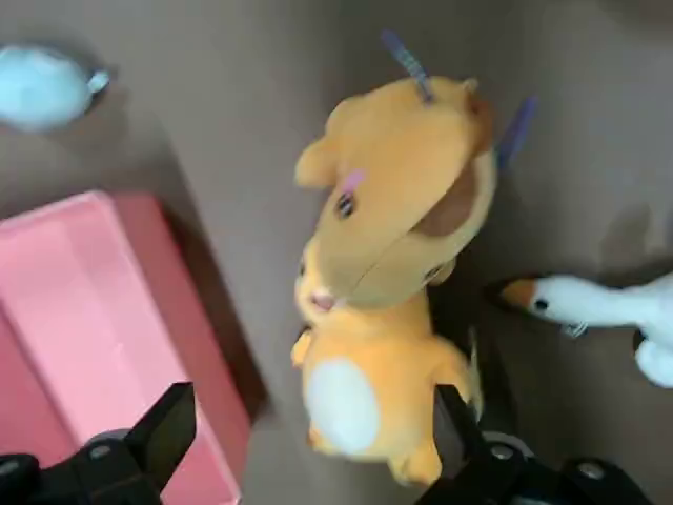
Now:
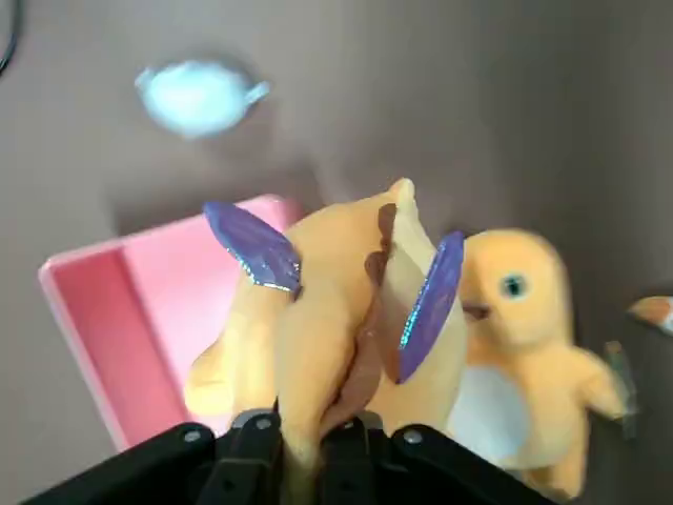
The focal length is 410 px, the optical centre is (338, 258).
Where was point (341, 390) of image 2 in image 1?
on the gripper
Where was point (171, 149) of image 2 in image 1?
[16, 144]
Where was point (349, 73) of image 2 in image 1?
[198, 58]
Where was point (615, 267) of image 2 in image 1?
[485, 251]
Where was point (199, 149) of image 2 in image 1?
[47, 143]
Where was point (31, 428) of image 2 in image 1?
out of view
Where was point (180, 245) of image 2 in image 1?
[39, 247]
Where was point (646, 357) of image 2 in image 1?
[521, 338]
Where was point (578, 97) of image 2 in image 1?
hidden
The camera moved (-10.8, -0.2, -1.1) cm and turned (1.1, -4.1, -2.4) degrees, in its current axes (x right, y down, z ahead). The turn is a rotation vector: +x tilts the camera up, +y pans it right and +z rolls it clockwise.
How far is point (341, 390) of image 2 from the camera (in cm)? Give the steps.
In image 1: it moves with the camera, so can't triangulate
Depth ≈ 12.4 cm
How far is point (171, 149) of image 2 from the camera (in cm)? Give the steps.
In image 1: (16, 144)
Lens distortion: small
Without the rotation = (16, 144) rotated by (-1.1, 4.1, 2.4) degrees = (67, 146)
Parallax in x = 67 − 171 = -104 px
Pixels from centre = 67 − 338 = -271 px
Depth = (focal length × move right − pixels from centre × move ahead) / parallax = (410 × (-10.8) − (-271) × (-1.1)) / (-104) = (-4428 − 298.1) / (-104) = -4726.1 / (-104) = 45.4 cm
